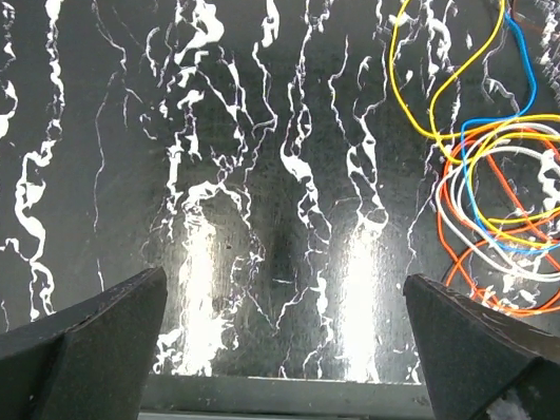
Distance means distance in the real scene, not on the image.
The estimated distance from the spot at 530,294 to the spot at 498,218 is 2.7 inches.
The estimated distance from the spot at 27,269 to the spot at 56,255 is 1.0 inches.
The estimated distance from the spot at 42,325 to the spot at 284,91 is 11.4 inches.
In camera coordinates, the spot at 284,91 has a depth of 13.6 inches.
